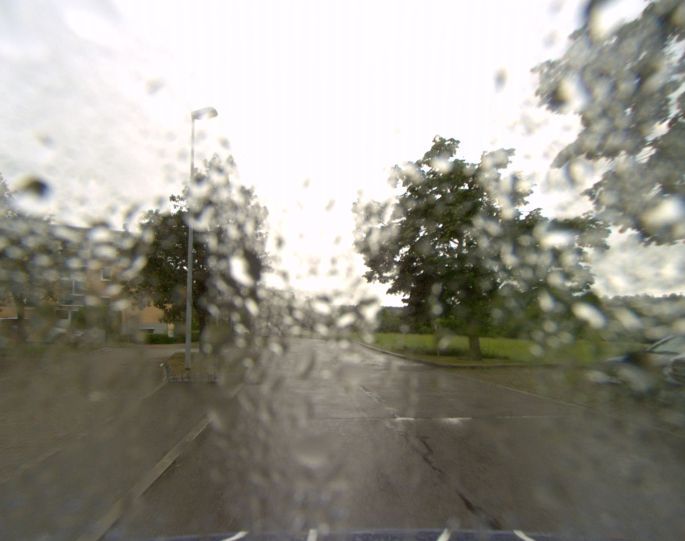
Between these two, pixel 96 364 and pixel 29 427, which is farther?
pixel 96 364

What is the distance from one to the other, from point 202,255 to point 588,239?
13.4m

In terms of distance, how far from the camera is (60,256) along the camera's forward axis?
17.4 meters

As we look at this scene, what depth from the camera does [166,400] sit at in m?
8.31

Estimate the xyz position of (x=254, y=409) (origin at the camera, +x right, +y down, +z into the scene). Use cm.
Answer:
(-182, 286, 777)

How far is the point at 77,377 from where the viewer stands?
11.1 metres

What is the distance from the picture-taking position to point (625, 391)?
8039 millimetres

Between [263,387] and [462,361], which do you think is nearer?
[263,387]

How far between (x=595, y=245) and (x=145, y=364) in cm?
1719

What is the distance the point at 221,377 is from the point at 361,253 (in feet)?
27.4

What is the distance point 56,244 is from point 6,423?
13812mm

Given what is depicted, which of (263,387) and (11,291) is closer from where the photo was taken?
(263,387)

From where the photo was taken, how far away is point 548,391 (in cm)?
972

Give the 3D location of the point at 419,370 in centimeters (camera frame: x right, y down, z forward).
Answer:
(268, 358, 1395)

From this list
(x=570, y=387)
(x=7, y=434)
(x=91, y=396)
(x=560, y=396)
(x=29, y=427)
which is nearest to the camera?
(x=7, y=434)

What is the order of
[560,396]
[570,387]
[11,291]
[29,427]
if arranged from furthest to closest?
1. [11,291]
2. [570,387]
3. [560,396]
4. [29,427]

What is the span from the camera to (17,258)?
690 inches

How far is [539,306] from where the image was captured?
18.1 m

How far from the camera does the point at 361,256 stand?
64.1ft

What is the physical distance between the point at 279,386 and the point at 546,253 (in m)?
10.9

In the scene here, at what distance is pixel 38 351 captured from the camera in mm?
16481

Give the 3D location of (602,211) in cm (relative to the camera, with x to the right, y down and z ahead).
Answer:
(426, -91, 715)

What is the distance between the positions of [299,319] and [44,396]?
67645 mm
